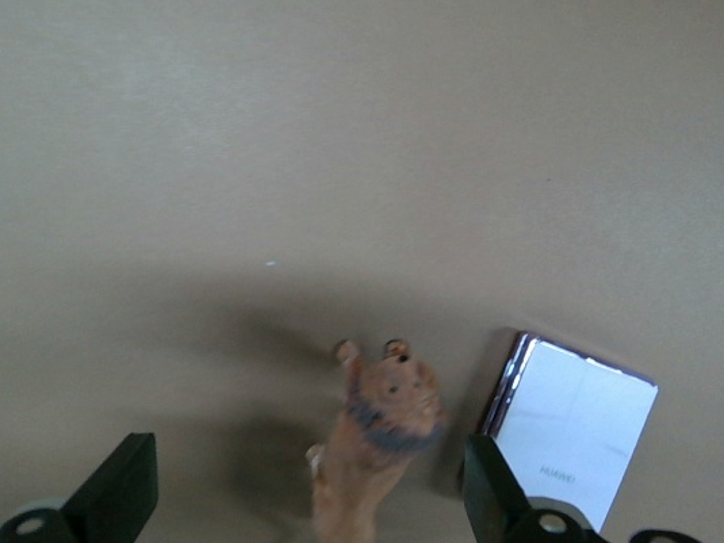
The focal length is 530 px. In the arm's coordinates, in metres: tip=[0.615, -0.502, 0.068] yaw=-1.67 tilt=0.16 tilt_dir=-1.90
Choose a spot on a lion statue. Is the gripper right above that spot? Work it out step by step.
Lion statue: at (375, 444)
Going straight down, the gripper lands at: (296, 362)
Offset right in the image ≈ 0.022 m
Offset up in the image ≈ -0.005 m
Image right, in the arm's axes = (cos(yaw), sin(yaw)) = (cos(-1.67), sin(-1.67)) = (-0.099, -0.995)
Image up, in the arm's axes = (-sin(yaw), cos(yaw)) = (0.995, -0.099)
Move = offset right × image right + offset up × image up = 0.022 × (-0.099, -0.995) + (-0.005) × (0.995, -0.099) = (-0.007, -0.021) m
Goal = tip + move = (0.615, -0.502) + (-0.007, -0.021) = (0.608, -0.523) m
Length of the move = √((-0.007)² + (-0.021)²) = 0.022 m
Lined up (within 0.02 m)? 0.022 ≥ 0.02, so no
